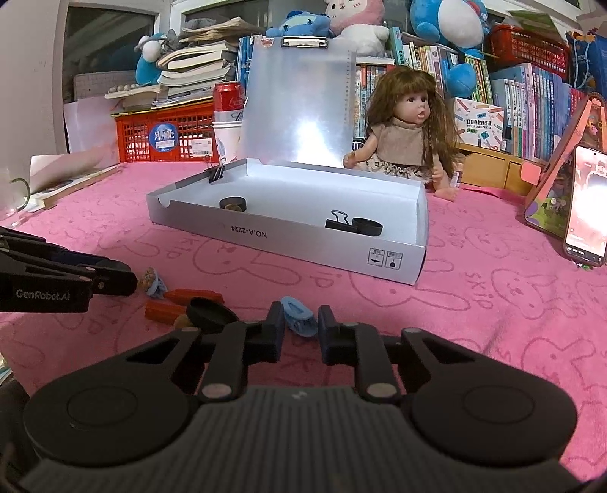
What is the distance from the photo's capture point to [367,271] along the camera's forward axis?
22.6cm

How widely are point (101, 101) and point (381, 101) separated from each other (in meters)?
0.73

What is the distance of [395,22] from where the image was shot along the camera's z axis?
0.54m

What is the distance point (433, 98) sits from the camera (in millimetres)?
423

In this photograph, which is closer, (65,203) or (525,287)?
(525,287)

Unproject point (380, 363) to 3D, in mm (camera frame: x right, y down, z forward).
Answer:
(21, 32, 68)

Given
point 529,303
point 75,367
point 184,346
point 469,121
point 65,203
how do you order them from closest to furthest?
point 184,346
point 75,367
point 529,303
point 65,203
point 469,121

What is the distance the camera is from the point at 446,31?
435 mm

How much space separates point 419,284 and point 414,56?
0.55 metres

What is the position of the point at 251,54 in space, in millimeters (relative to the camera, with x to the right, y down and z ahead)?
(-106, -411, 518)

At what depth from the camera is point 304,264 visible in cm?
24.2

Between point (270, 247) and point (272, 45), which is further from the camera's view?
point (272, 45)

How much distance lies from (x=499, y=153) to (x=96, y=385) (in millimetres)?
666

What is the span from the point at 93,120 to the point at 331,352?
2.760 ft

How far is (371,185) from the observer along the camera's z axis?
417 millimetres

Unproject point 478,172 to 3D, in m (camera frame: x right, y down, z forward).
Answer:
(0.377, -0.145, 0.500)

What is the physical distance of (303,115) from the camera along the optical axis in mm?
528

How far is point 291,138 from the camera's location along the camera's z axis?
535 mm

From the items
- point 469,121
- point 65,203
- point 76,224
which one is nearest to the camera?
point 76,224

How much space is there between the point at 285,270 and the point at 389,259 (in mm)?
84

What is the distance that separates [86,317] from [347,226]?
0.817ft

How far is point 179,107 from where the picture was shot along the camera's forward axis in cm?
58.1

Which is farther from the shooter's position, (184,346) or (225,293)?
(225,293)
